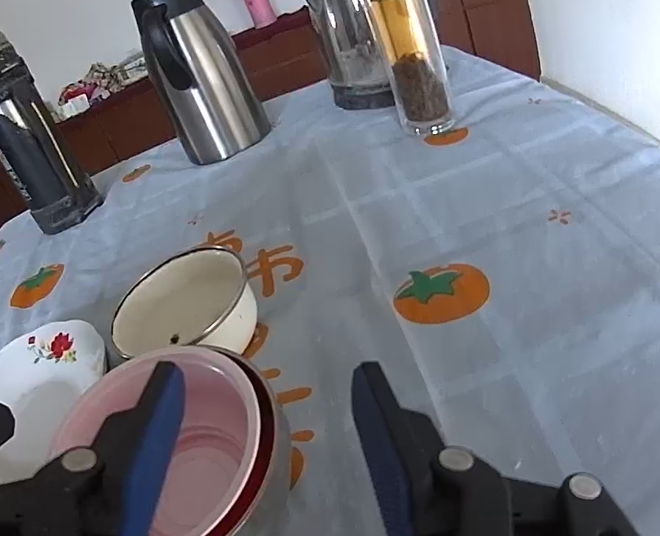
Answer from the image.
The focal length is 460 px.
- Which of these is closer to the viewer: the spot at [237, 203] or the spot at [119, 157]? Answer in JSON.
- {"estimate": "spot at [237, 203]"}
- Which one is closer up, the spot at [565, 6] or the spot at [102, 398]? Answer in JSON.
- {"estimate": "spot at [102, 398]"}
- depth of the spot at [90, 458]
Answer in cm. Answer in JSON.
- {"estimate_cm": 7.1}
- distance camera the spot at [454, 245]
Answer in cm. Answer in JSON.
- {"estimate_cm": 32.2}
